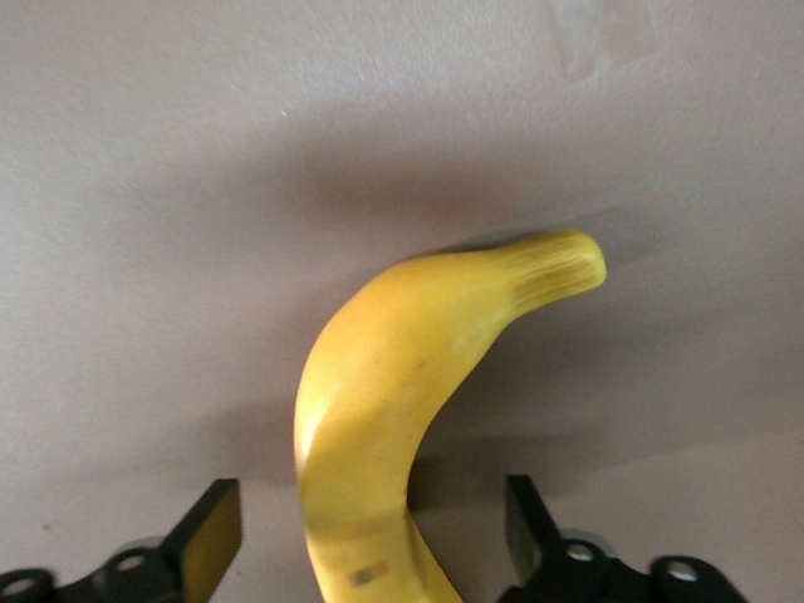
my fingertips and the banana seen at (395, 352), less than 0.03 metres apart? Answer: no
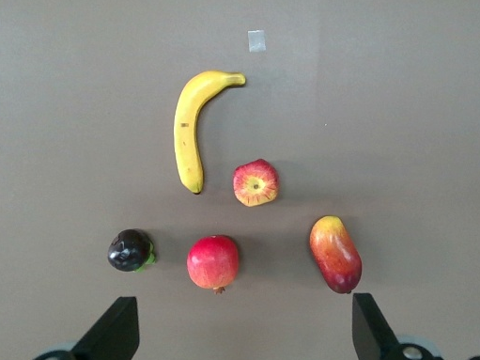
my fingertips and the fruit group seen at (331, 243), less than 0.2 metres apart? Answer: no
